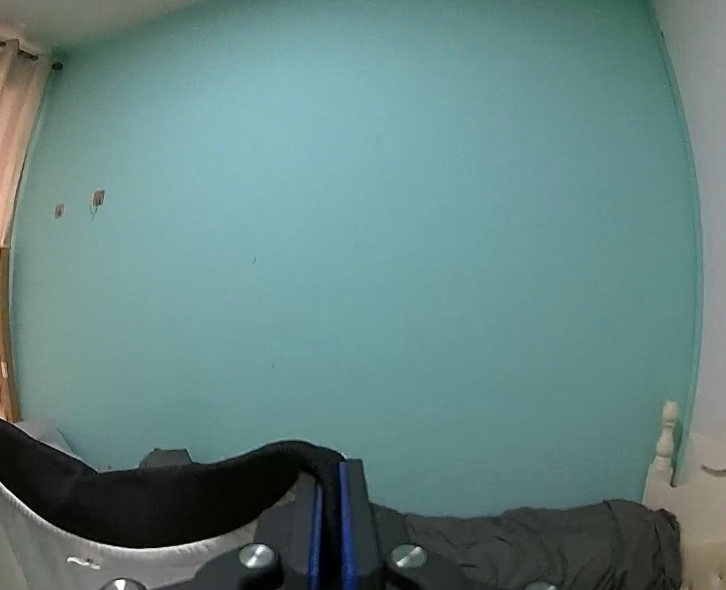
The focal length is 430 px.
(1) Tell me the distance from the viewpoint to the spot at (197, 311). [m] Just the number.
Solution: 1.36
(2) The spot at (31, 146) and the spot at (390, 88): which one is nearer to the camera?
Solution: spot at (390, 88)
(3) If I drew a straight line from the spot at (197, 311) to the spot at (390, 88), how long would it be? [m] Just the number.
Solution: 0.97
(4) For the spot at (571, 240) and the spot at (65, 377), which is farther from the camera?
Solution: spot at (65, 377)
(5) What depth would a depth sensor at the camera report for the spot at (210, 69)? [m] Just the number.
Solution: 1.44
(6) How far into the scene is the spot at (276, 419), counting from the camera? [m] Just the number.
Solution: 1.28
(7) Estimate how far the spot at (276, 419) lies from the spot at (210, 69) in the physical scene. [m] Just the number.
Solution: 1.32
